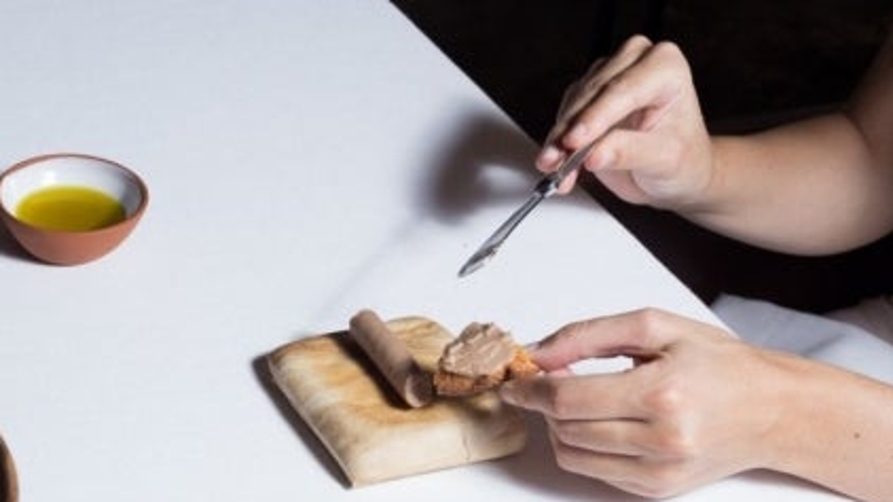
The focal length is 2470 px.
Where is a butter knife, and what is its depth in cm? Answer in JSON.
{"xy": [527, 208], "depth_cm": 129.9}
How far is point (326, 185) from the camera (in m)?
1.36
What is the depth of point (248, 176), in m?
1.36
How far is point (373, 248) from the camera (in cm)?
131.2
